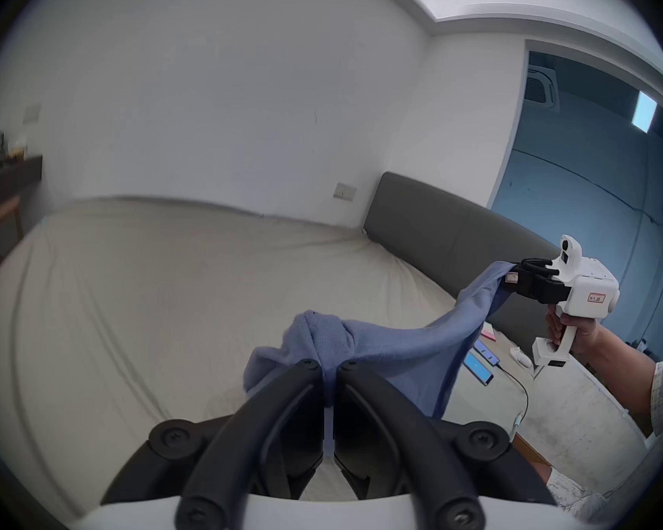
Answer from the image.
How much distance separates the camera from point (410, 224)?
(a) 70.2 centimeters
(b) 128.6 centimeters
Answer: b
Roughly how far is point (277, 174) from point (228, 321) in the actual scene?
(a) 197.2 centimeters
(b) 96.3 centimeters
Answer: b
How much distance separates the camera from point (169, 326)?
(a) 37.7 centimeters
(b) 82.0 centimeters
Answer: a
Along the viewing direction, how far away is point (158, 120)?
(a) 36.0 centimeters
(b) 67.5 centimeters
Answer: b
